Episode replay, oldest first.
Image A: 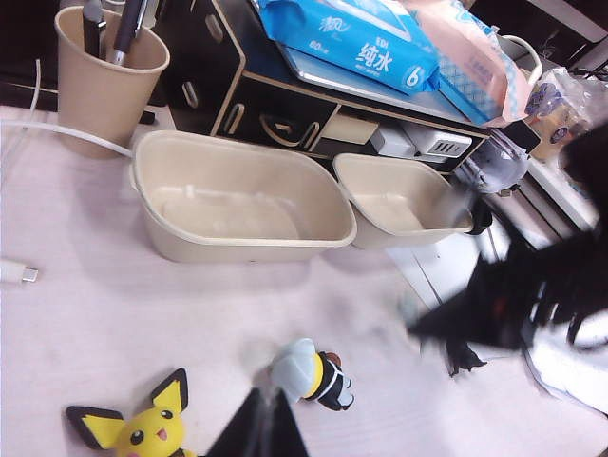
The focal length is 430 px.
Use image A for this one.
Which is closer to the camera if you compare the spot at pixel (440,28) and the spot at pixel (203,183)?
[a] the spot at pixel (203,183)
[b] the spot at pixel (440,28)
a

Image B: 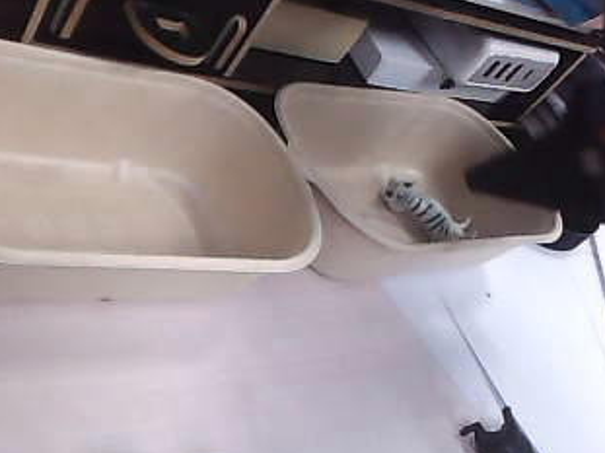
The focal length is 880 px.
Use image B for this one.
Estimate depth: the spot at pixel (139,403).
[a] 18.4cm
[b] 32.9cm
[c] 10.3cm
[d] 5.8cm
b

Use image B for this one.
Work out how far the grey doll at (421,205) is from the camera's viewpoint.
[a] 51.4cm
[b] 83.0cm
a

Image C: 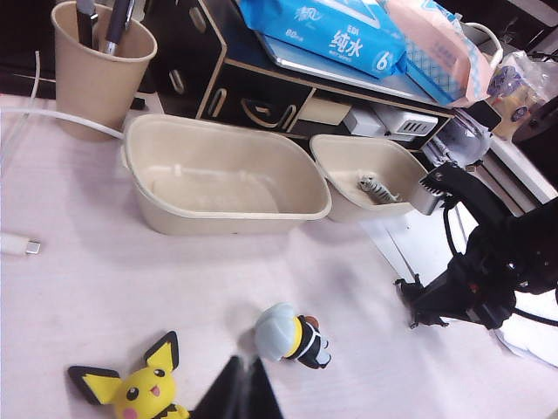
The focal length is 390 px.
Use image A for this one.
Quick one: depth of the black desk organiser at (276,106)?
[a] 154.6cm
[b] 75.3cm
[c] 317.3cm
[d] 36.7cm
d

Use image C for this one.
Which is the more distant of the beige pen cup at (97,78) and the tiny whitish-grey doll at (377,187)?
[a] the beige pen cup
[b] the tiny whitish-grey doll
b

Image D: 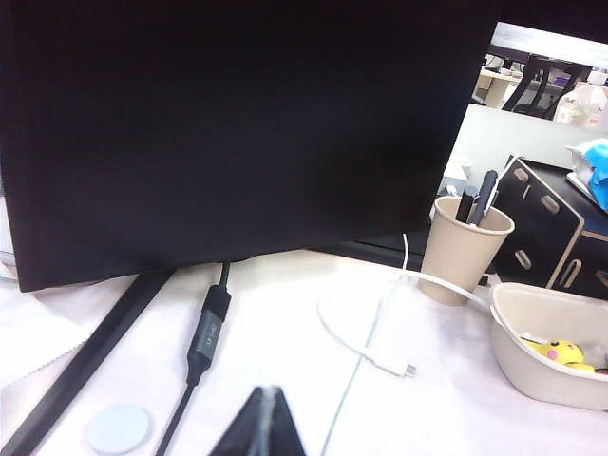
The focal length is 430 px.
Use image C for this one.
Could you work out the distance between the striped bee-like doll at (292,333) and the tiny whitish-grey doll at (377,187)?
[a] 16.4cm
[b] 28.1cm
b

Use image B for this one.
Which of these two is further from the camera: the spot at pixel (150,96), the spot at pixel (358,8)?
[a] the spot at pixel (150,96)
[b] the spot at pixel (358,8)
b

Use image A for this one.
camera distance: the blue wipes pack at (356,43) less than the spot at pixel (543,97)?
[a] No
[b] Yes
b

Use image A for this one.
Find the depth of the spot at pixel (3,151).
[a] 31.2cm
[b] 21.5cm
a

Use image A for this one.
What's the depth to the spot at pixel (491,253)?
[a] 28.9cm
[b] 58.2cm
b

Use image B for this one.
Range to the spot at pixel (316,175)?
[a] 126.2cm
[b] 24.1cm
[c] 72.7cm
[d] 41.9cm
d

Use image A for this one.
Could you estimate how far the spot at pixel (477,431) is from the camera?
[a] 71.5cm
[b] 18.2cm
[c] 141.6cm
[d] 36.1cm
d

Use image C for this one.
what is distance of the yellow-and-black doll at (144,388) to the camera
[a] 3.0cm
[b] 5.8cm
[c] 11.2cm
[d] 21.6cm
d

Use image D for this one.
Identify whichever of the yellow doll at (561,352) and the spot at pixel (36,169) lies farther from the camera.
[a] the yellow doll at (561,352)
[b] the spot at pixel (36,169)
a

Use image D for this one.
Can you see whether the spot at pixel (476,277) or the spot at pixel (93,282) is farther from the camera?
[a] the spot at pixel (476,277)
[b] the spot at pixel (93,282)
a

